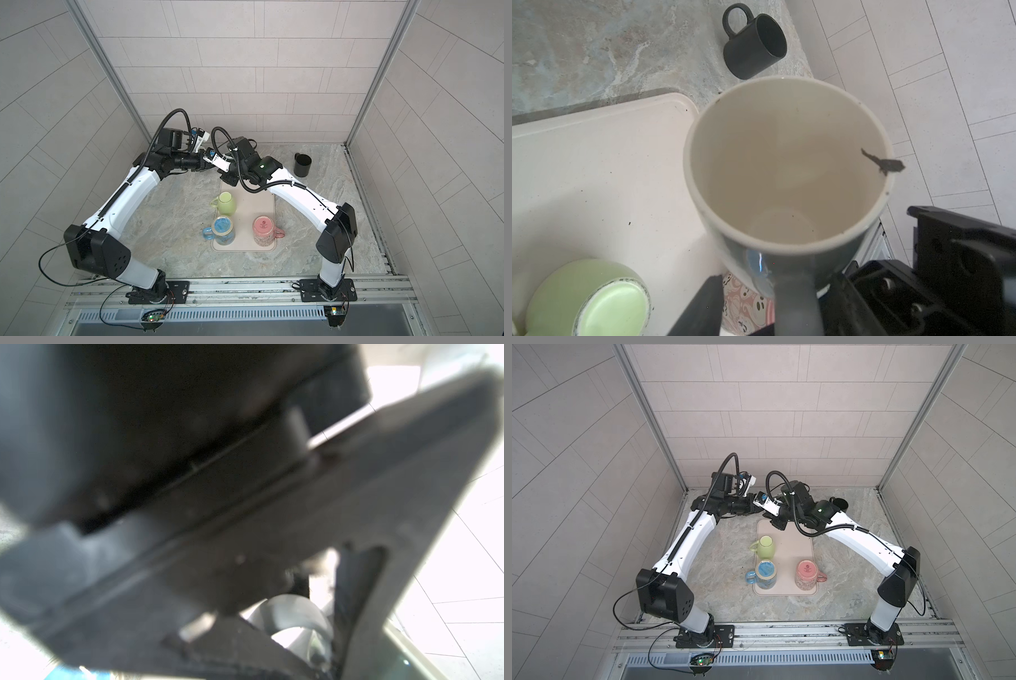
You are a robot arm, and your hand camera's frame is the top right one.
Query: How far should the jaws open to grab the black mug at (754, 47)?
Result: 0.115m.
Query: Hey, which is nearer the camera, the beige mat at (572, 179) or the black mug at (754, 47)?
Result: The beige mat.
